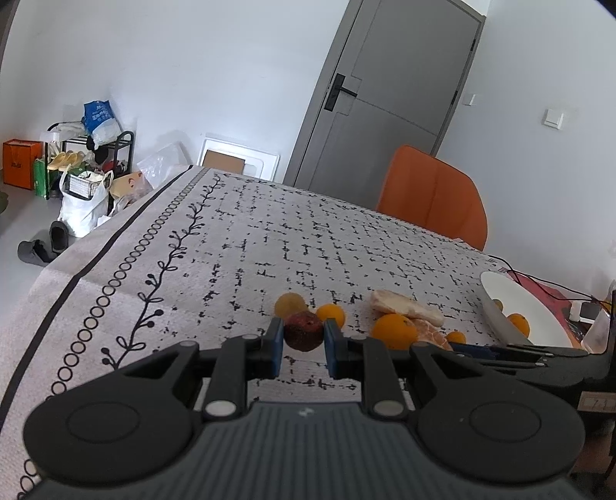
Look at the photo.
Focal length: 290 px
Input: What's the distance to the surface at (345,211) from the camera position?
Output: Roughly 492 mm
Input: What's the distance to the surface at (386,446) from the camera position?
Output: Roughly 47 mm
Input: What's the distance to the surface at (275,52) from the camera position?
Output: Roughly 1289 mm
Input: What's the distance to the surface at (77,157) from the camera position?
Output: Roughly 1264 mm
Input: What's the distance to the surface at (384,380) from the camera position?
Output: Roughly 72 mm
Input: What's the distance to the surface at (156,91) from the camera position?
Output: Roughly 1310 mm
